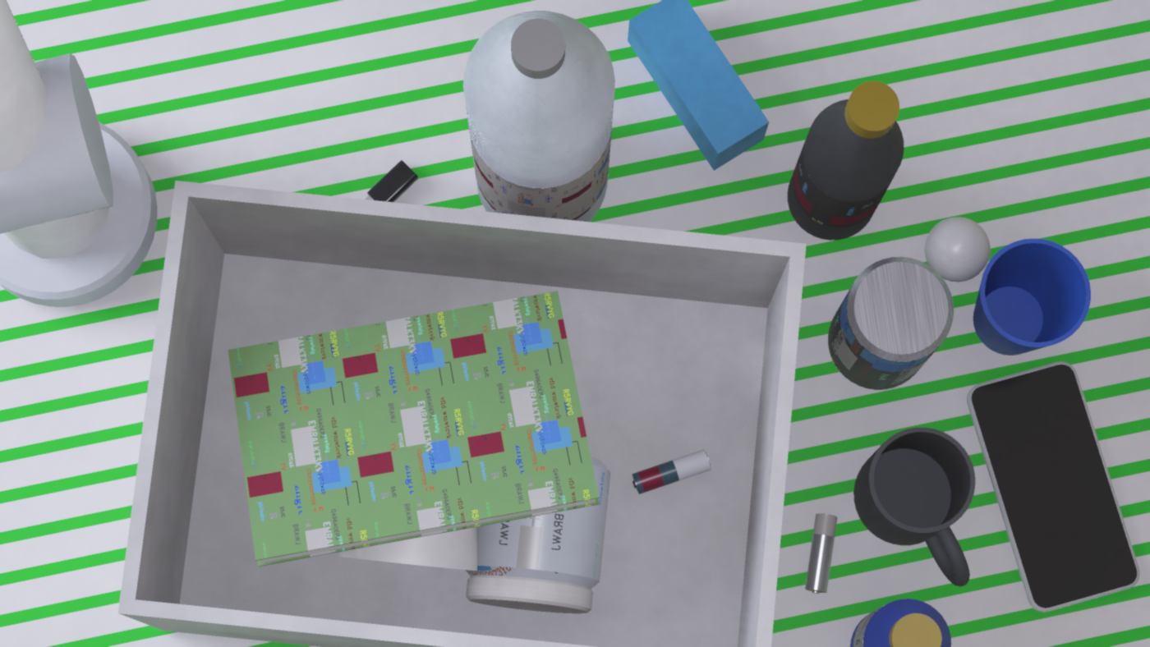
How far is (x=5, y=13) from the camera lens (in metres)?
1.40

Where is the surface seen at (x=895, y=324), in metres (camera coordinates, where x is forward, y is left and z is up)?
(1.561, -0.197, -0.001)

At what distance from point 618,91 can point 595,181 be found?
0.451ft

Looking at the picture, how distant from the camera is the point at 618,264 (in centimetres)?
159.4

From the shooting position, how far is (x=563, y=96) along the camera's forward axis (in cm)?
143.2

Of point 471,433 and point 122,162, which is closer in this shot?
point 471,433

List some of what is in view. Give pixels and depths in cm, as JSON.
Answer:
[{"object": "bottle", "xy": [847, 163], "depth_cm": 153.5}, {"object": "book", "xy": [410, 429], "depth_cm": 152.4}]

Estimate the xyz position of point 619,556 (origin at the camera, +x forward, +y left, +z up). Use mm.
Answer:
(1654, -29, -151)

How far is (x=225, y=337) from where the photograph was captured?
5.507 ft

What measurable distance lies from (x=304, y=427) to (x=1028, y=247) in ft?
1.54

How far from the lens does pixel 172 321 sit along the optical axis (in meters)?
1.51

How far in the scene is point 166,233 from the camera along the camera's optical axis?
5.557 feet

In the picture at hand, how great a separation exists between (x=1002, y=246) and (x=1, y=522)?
0.69 metres

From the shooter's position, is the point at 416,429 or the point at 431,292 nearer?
the point at 416,429

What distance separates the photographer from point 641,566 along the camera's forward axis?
5.424 feet

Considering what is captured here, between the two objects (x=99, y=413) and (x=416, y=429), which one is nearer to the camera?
(x=416, y=429)

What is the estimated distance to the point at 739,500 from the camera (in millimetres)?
1661

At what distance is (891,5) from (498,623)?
1.622ft
